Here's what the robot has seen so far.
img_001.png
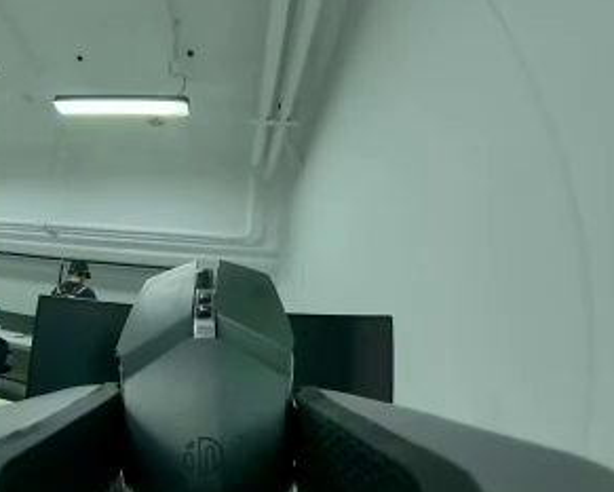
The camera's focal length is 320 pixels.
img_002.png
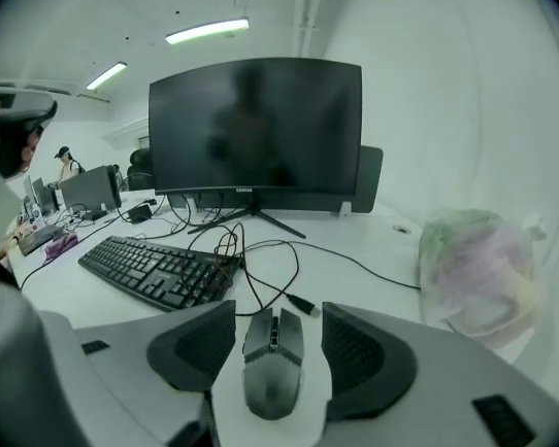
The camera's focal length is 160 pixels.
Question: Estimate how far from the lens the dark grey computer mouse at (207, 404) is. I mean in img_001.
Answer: ~0.09 m.

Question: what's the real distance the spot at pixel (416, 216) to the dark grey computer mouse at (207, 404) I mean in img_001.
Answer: ~1.24 m.

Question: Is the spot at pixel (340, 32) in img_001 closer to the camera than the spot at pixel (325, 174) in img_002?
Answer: No.

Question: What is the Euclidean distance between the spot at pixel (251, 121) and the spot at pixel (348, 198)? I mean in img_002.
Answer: ~0.40 m.

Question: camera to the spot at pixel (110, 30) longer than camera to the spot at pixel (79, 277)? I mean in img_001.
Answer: No.

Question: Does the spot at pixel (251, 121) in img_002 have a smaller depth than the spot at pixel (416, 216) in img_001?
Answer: Yes.

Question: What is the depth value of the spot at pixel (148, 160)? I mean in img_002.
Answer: ~1.18 m.

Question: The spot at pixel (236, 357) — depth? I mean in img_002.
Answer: ~0.14 m.

